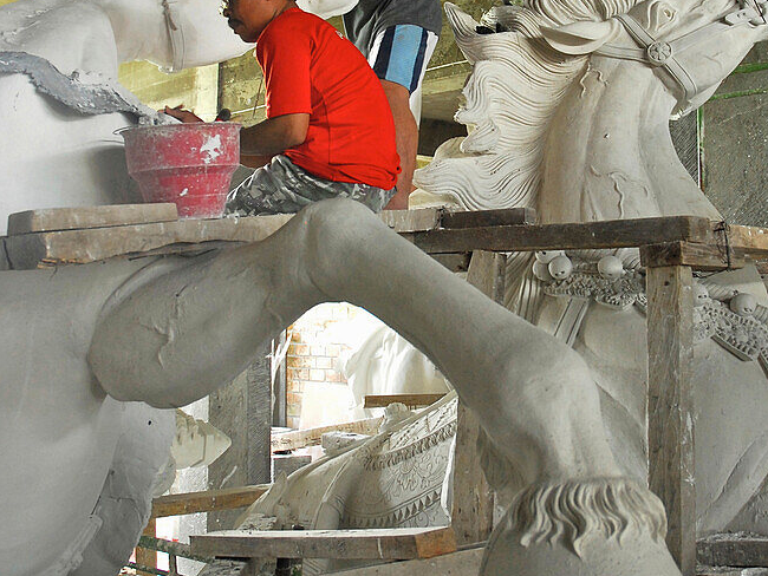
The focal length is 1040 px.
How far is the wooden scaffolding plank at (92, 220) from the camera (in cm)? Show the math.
Opposite edges: (7, 223), (176, 209)
Physical size ≈ 23.6 cm
Size in pixels = √((176 - 7)² + (223 - 209)²) = 170 px
Depth = focal length · physical size / size in pixels = 1040 · 23.6 / 170 = 144.4 cm
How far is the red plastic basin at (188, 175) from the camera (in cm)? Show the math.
Opposite edges: (126, 166), (239, 166)
Physical size ≈ 17.8 cm
Size in pixels = 239 - 126 = 113 px
Depth = focal length · physical size / size in pixels = 1040 · 17.8 / 113 = 163.8 cm
